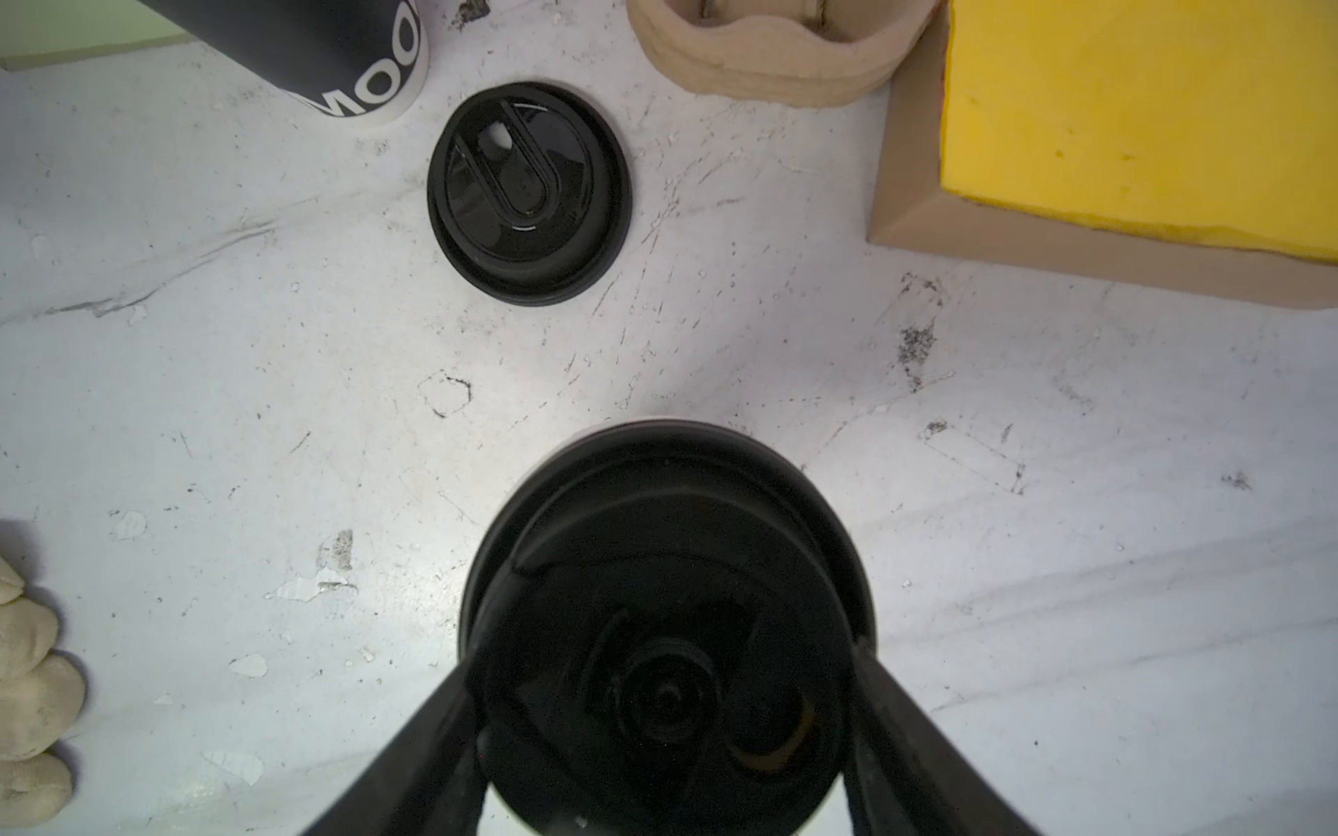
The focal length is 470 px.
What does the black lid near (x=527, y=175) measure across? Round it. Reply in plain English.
To grasp the black lid near (x=527, y=175), the gripper must open about 8 cm.

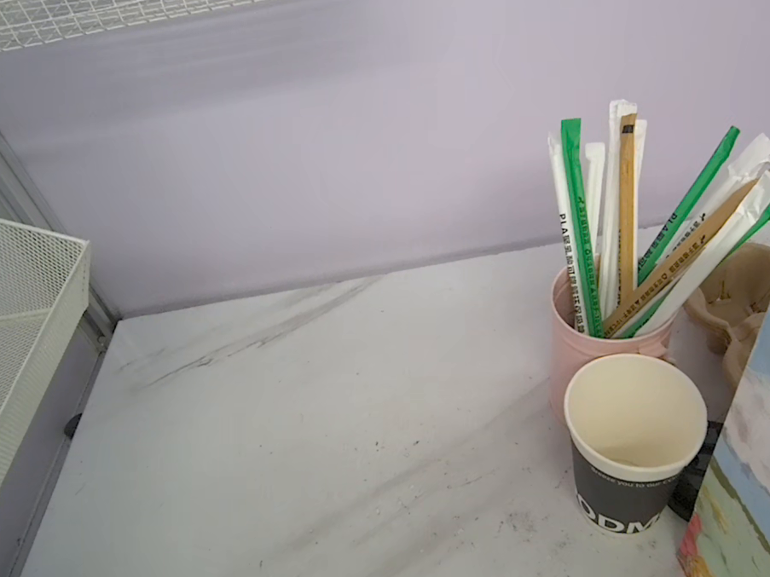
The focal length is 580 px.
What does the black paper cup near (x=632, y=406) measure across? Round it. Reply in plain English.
To grasp the black paper cup near (x=632, y=406), the gripper must open about 8 cm.

